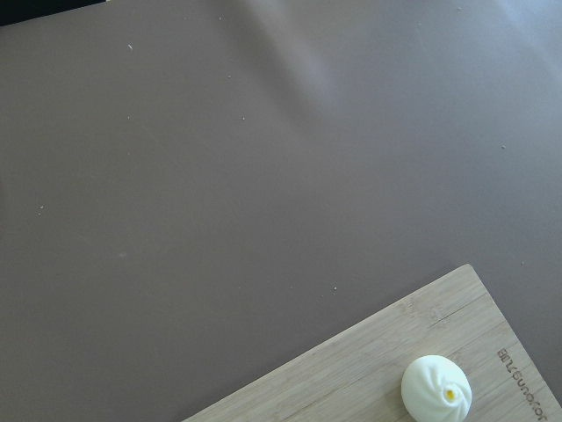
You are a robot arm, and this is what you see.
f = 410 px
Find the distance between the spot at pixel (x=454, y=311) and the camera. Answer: The distance from the camera to the spot at pixel (x=454, y=311) is 40.3 cm.
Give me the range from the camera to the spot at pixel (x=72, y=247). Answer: The camera is separated from the spot at pixel (x=72, y=247) by 39.2 cm.
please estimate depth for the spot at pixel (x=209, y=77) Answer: The estimated depth of the spot at pixel (x=209, y=77) from the camera is 47.7 cm.
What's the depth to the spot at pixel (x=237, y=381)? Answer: Along the camera's viewing axis, the spot at pixel (x=237, y=381) is 37.0 cm out.
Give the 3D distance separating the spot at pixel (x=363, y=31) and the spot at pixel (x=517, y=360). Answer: distance from the spot at pixel (x=363, y=31) to the spot at pixel (x=517, y=360) is roughly 42.1 cm
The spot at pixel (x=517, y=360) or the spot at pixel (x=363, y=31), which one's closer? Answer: Of the spot at pixel (x=363, y=31) and the spot at pixel (x=517, y=360), the camera is closer to the spot at pixel (x=517, y=360).
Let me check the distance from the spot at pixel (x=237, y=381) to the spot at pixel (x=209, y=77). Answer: From the spot at pixel (x=237, y=381) to the spot at pixel (x=209, y=77) it is 33.1 cm.
